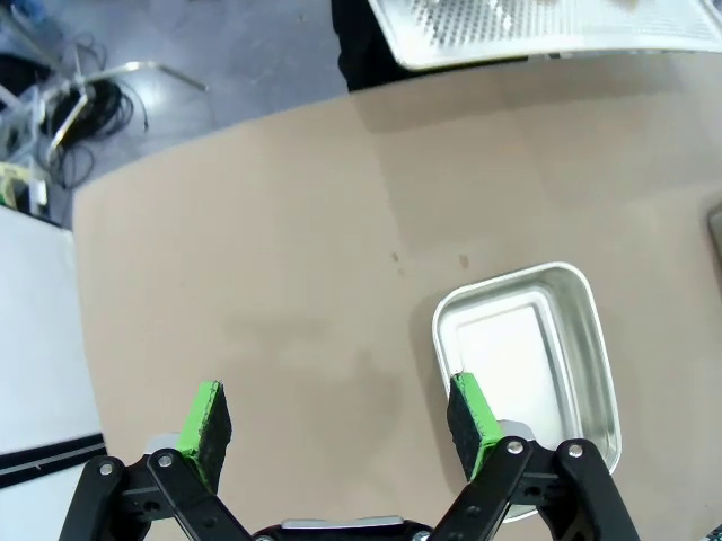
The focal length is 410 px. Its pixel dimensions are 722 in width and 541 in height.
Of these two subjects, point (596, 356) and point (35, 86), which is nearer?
point (596, 356)

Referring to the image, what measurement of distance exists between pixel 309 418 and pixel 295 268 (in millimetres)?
127

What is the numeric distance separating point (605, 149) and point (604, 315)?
0.163 m

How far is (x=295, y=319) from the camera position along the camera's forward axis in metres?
0.338

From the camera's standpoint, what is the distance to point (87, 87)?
4.479ft

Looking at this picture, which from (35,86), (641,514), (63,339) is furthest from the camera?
(35,86)

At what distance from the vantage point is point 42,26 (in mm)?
1648

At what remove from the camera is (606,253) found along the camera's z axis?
32.2 centimetres

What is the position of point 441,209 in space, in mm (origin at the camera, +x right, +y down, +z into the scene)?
(77, -60, 342)

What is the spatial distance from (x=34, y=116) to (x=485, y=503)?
208.8cm

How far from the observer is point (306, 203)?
1.160 ft

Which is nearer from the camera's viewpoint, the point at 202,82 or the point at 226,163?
the point at 226,163

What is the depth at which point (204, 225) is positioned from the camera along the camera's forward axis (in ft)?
1.177

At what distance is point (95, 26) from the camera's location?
1.607 m

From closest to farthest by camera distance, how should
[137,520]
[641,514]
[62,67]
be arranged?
[137,520]
[641,514]
[62,67]

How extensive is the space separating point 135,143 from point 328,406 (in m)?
1.531

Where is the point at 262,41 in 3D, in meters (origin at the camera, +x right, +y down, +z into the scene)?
(-0.370, -0.981, 1.465)

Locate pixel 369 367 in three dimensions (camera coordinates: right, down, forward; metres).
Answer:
(0.014, 0.072, 0.327)

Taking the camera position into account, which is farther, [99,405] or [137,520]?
[99,405]

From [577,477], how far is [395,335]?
0.249 metres

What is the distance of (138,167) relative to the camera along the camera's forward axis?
1.240 ft

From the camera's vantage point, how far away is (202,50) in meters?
1.488

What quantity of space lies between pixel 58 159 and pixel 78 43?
0.783 m
